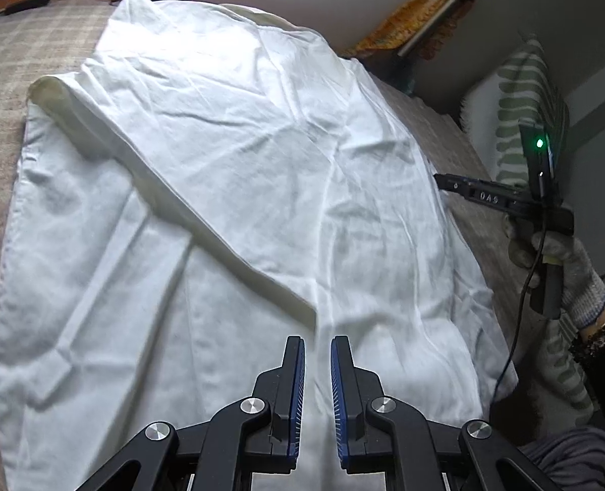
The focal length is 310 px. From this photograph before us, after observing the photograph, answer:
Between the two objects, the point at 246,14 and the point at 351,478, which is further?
the point at 246,14

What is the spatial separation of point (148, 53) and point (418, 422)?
11.71 inches

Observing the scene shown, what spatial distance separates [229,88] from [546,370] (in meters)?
0.79

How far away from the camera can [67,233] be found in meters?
0.13

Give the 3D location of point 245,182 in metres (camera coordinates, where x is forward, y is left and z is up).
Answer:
(0.204, 0.038, 0.043)

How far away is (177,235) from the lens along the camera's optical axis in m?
0.16

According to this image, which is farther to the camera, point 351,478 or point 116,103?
point 116,103

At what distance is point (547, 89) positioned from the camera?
591 mm

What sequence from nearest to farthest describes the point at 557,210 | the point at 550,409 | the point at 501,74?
the point at 557,210, the point at 550,409, the point at 501,74

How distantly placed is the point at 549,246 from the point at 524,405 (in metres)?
0.53

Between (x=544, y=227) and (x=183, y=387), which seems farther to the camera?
(x=544, y=227)

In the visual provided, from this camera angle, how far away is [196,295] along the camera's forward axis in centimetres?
15.2

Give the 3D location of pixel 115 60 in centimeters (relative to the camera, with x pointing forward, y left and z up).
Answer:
(17.6, 14.5, 14.5)

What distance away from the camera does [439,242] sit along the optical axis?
29.7 centimetres

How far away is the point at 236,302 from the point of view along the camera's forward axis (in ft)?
0.53

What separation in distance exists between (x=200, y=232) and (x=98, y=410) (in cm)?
10.6

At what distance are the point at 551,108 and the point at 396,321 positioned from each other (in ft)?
3.07

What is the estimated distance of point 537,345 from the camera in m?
0.53

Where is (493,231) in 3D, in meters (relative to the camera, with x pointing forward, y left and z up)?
(0.472, -0.333, 0.029)

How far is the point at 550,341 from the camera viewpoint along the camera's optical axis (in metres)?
0.51

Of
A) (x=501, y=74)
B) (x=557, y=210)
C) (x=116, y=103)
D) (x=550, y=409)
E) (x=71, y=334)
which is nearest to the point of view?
(x=71, y=334)

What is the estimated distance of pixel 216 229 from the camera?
17.2cm

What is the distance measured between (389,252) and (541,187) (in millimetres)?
170
